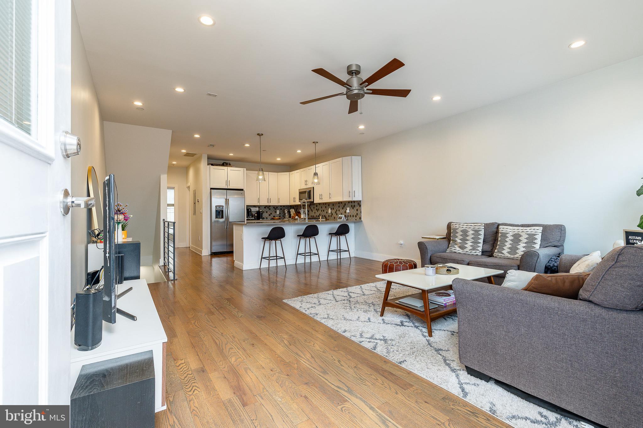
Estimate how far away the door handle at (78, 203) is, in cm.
68.1
